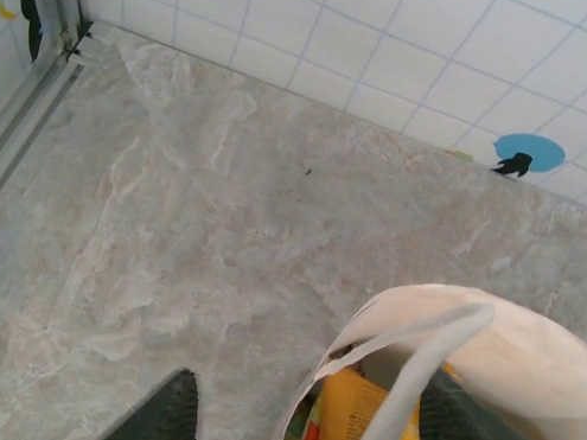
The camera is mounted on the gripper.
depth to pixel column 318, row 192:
50 cm
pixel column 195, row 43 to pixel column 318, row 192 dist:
23 cm
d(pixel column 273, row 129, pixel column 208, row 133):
7 cm
